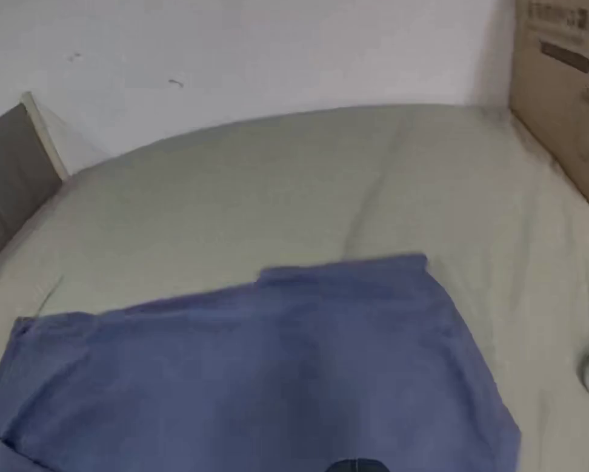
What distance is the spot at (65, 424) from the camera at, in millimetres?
297

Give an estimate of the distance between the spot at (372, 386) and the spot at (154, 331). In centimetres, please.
25.4

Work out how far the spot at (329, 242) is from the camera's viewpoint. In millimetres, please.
431

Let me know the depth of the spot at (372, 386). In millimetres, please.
257

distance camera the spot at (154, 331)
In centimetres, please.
36.9

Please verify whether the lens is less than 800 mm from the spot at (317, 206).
Yes.

